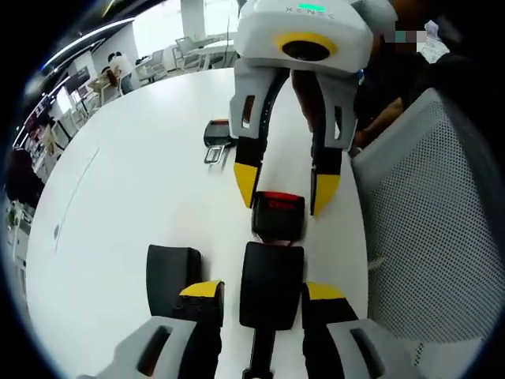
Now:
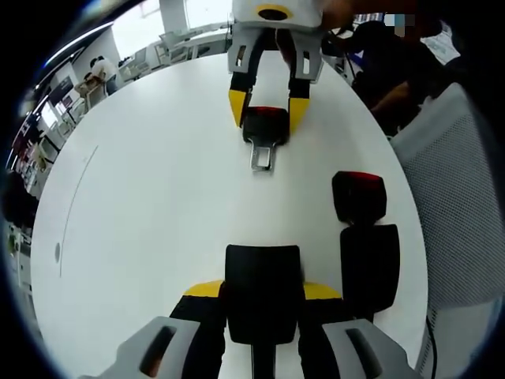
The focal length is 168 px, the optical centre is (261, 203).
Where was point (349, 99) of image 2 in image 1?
hidden
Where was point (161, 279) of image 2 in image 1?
[120, 256]
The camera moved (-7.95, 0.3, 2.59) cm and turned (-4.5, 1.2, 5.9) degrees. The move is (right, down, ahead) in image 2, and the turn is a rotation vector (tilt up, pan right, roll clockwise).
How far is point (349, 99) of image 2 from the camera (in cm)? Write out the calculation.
Match in image 1: hidden, so can't triangulate
Depth by eye ~ 24.3 cm
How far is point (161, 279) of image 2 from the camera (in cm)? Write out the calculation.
Match in image 1: (120, 256)
Lens distortion: too large to triangulate
Depth by eye ~ 12.4 cm
